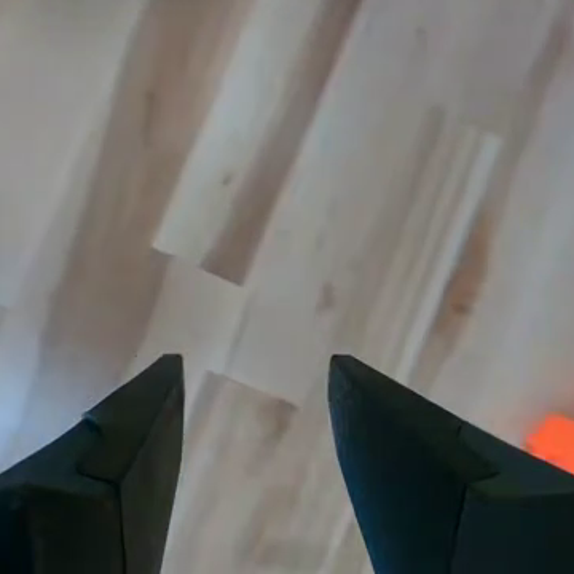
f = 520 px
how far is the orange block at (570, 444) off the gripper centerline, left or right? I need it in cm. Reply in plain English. In the left-right direction, the orange block at (570, 444) is displaced from the claw by 14.4 centimeters right.
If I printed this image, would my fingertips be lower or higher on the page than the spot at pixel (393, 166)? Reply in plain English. The fingertips are lower in the image.
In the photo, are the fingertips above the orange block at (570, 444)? Yes.
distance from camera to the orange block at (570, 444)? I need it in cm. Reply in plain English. Seen from the camera, the orange block at (570, 444) lies at a depth of 22.5 centimeters.
